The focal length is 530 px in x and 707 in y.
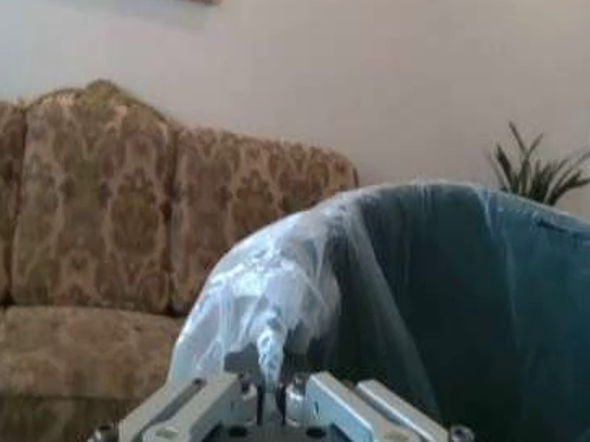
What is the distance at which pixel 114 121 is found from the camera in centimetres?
185.8

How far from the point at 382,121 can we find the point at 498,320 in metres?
2.35

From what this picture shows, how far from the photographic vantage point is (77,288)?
1737mm

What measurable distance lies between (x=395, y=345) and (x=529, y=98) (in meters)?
2.96

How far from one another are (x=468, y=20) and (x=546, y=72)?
21.64 inches

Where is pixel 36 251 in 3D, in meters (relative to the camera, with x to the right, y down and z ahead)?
(-0.878, 0.076, 1.700)

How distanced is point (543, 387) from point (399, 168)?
224.6 centimetres

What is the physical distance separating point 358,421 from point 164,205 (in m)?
1.82

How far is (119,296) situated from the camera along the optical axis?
5.883 feet

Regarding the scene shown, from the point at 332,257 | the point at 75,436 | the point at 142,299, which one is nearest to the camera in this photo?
the point at 332,257

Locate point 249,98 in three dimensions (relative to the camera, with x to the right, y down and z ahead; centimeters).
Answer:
(-21.0, -41.0, 231.3)

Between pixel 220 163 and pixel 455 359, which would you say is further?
pixel 220 163

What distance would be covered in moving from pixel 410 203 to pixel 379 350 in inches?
2.39

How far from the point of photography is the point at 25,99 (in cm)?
195.3

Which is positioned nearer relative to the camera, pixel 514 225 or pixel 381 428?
pixel 381 428

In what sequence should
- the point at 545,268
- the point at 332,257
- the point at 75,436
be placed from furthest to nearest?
the point at 75,436
the point at 545,268
the point at 332,257

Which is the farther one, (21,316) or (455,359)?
(21,316)

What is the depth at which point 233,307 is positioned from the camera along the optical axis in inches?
9.04

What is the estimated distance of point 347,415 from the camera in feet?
0.54

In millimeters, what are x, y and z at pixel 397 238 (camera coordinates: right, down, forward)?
(52, 6, 286)

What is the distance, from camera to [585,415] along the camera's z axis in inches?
11.07

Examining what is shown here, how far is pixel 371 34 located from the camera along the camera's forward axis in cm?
252.8

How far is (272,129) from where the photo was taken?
2359 mm
